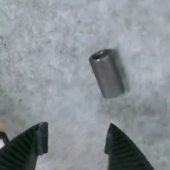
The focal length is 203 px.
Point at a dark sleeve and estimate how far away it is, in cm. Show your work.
Pixel: (108, 73)
Opposite edges: (100, 50), (119, 95)
Apparent span = √((119 - 100)² + (95 - 50)²) = 49 px
Actual span ≈ 3.8 cm
Depth = focal length × actual span / apparent span = 203 × 3.8 / 49 = 15.7 cm
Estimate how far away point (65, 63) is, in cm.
17.1
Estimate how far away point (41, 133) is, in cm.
11.9
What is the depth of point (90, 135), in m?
0.20
